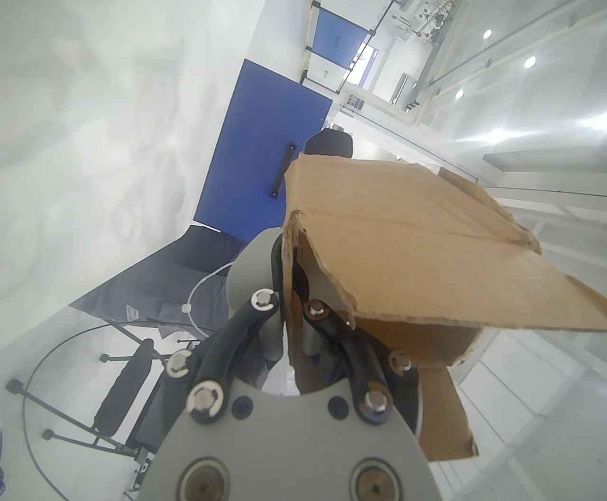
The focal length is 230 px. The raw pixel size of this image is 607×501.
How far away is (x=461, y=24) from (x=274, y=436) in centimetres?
757.1

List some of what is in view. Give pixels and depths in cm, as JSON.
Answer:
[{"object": "carton", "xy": [402, 246], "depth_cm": 9.4}]

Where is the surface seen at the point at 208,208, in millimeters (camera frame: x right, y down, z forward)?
(-221, -107, 578)

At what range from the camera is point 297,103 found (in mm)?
531

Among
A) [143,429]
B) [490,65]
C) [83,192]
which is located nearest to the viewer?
[83,192]

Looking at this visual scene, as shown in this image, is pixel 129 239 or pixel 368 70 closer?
pixel 129 239

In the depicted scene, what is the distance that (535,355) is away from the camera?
3.740 m

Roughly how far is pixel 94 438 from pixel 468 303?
1965 millimetres

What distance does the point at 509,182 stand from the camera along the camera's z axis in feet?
16.217

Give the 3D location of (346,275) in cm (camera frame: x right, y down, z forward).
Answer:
(1.7, 0.9, 7.7)

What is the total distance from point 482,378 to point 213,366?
21.933 feet

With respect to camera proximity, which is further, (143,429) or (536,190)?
(536,190)

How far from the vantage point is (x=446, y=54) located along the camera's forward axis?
484.0 cm

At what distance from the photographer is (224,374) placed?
0.224ft

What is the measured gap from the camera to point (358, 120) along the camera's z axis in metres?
5.438

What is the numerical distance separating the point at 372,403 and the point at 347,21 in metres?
5.246

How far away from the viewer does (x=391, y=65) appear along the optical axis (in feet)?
17.572

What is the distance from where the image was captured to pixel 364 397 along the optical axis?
62 mm
